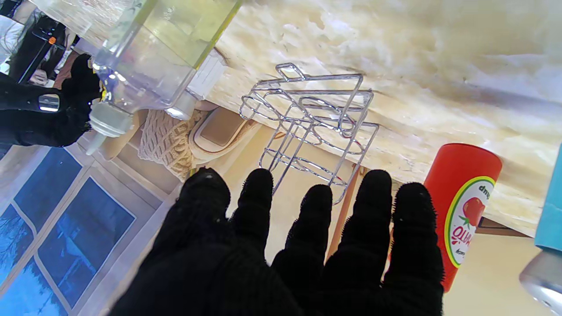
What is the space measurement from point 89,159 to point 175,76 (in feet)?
2.253

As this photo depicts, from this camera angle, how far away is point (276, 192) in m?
0.475

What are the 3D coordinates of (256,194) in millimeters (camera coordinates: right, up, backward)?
(-11, -16, -120)

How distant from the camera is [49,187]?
66.2 centimetres

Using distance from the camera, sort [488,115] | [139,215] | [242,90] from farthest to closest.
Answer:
[139,215], [242,90], [488,115]

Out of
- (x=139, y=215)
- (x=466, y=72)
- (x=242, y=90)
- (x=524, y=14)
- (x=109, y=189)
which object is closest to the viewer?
(x=524, y=14)

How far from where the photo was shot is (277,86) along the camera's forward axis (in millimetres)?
280

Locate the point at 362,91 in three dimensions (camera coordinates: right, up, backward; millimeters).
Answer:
(70, 59, -199)

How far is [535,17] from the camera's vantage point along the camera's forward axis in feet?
0.300

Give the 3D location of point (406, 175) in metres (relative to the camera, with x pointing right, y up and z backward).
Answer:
(0.183, -0.020, -0.342)

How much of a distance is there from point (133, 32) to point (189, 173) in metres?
0.437

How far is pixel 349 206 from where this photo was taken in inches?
16.85

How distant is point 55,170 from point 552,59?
962mm

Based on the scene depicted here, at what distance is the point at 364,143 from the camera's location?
30.9cm

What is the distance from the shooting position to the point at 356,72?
0.182 meters

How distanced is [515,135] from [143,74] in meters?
0.237

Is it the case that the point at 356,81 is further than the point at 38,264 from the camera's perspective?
No

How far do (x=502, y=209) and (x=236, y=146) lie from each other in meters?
0.451

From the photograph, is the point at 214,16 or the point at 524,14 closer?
the point at 524,14

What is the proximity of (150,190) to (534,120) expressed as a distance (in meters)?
0.612

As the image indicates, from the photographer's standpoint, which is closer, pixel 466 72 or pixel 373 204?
pixel 373 204

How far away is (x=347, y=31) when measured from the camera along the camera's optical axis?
14.9 centimetres

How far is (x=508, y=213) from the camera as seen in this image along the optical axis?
27.7cm
